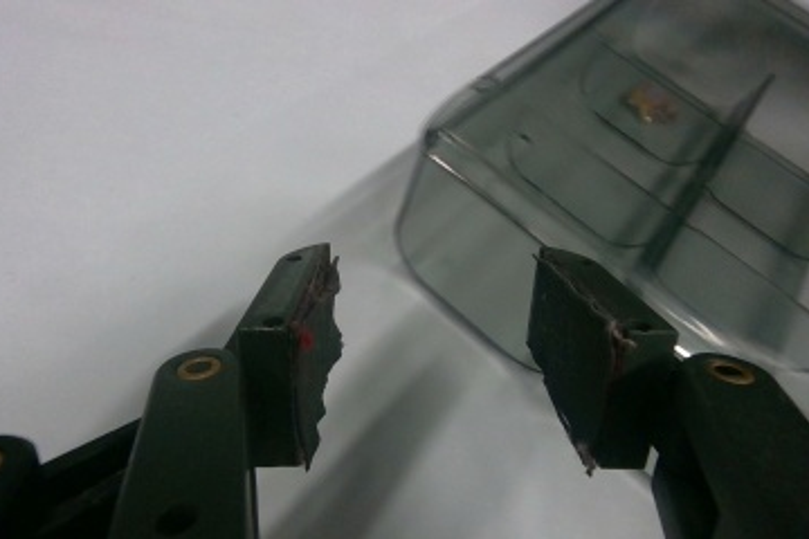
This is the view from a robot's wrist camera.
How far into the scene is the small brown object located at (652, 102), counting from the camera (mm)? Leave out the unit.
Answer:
218
